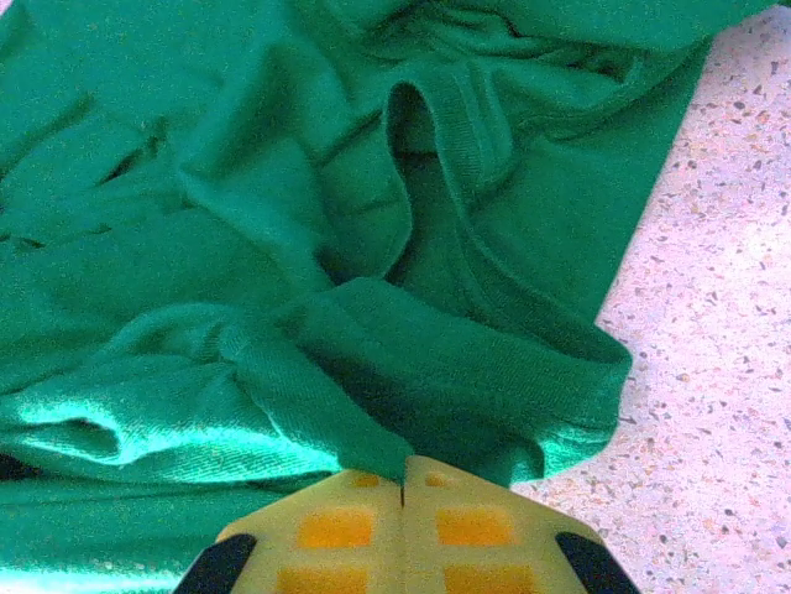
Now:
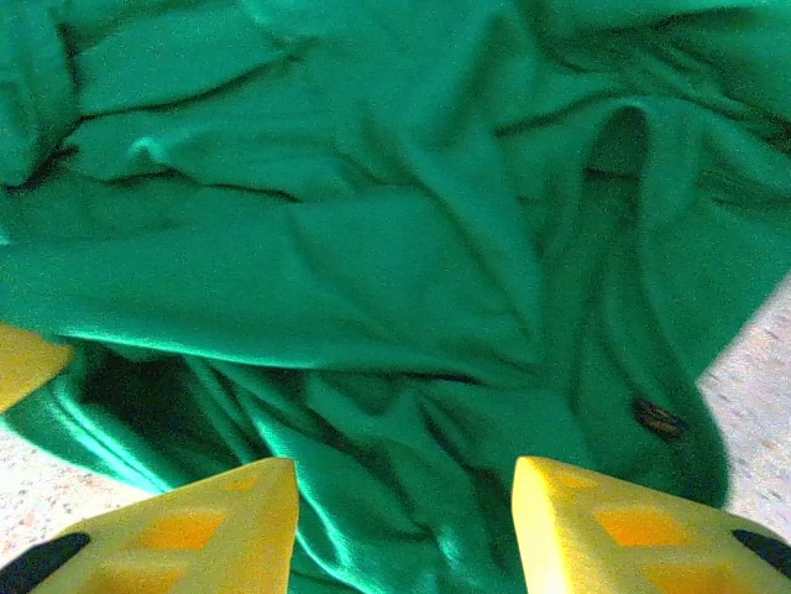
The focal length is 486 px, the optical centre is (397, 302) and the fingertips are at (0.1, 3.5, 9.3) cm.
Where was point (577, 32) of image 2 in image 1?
[367, 29]
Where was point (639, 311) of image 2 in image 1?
[497, 277]
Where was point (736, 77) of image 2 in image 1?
[511, 17]
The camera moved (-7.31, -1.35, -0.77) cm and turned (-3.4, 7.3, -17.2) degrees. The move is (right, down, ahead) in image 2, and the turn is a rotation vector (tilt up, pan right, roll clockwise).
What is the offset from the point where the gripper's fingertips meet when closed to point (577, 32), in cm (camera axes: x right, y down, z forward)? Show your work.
In image 1: (367, 29)
Lens distortion: small
Corrected for the turn = (367, 29) rotated by (3.4, -7.3, 17.2) degrees = (393, -17)
Shift in x = 393 − 577 = -184 px
Pixels from centre = 393 − 397 = -4 px
Depth = (focal length × move right − pixels from centre × move ahead) / shift = (486 × (-7.31) − (-4) × (-0.77)) / (-184) = (-3552.66 − 3.08) / (-184) = -3555.74 / (-184) = 19.3 cm
Right of the camera ≈ 7.3 cm
Down from the camera ≈ -10.8 cm
Offset = (right, down, depth) − fingertips = (7.3, -10.8, 19.3) − (0.1, 3.5, 9.3) = (7.2, -14.3, 10.0) cm
If I closed now, would that point be between the fingertips? no
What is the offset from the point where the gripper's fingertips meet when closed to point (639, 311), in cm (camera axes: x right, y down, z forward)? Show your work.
In image 1: (497, 277)
Lens distortion: small
Corrected for the turn = (497, 277) rotated by (3.4, -7.3, 17.2) degrees = (442, 270)
Shift in x = 442 − 639 = -197 px
Pixels from centre = 442 − 397 = 45 px
Depth = (focal length × move right − pixels from centre × move ahead) / shift = (486 × (-7.31) − 45 × (-0.77)) / (-197) = (-3552.66 − (-34.65)) / (-197) = -3518.01 / (-197) = 17.9 cm
Right of the camera = (x − centre x) × depth / focal length = (639 − 397) × 17.9 / 486 = 8.9 cm
Down from the camera = (y − centre y) × depth / focal length = (311 − 302) × 17.9 / 486 = 0.3 cm
Offset = (right, down, depth) − fingertips = (8.9, 0.3, 17.9) − (0.1, 3.5, 9.3) = (8.8, -3.2, 8.6) cm
If I closed now, would that point be between the fingertips? no
